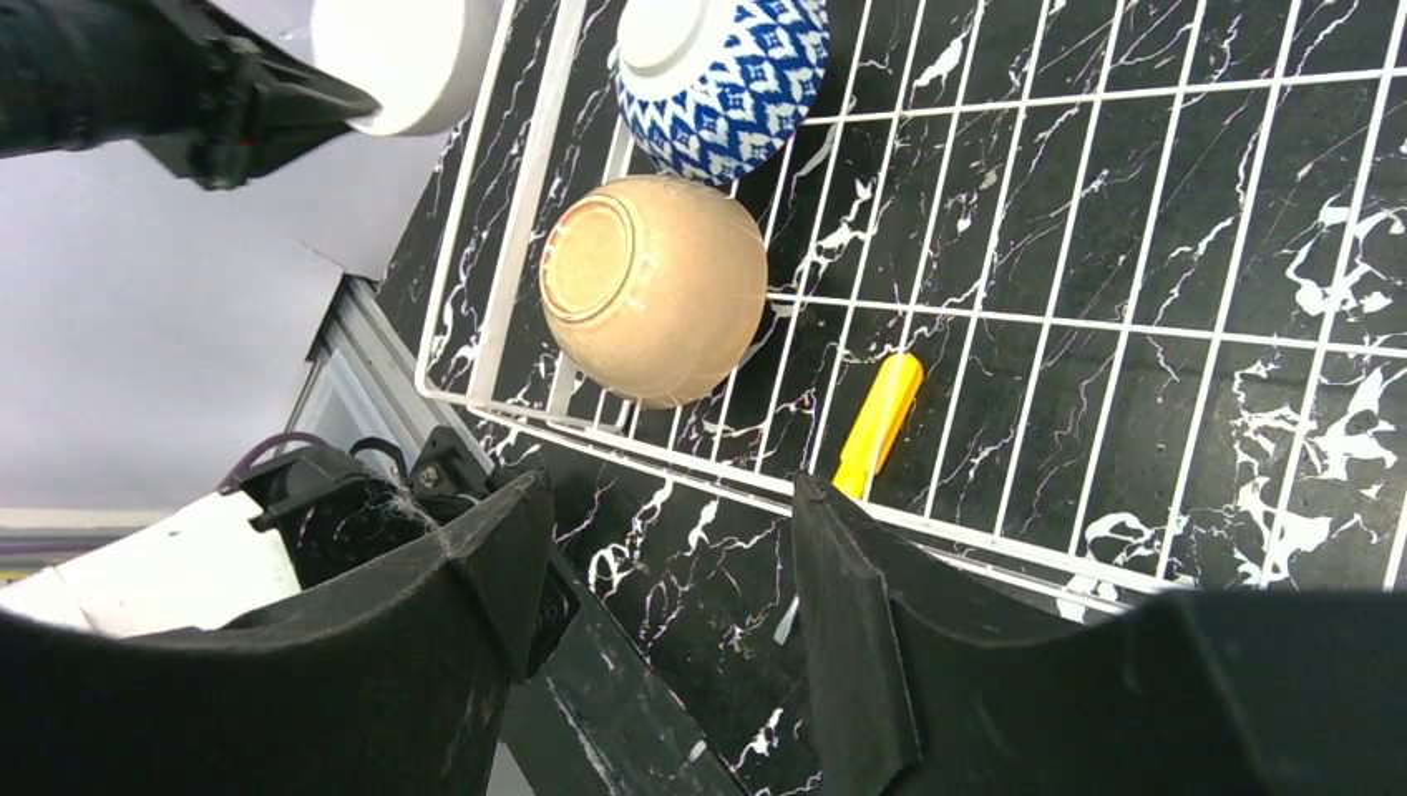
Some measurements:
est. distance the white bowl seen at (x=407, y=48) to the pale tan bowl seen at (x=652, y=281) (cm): 21
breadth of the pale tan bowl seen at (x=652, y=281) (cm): 10
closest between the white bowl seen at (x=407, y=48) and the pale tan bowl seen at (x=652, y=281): pale tan bowl
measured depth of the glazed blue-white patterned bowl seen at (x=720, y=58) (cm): 31
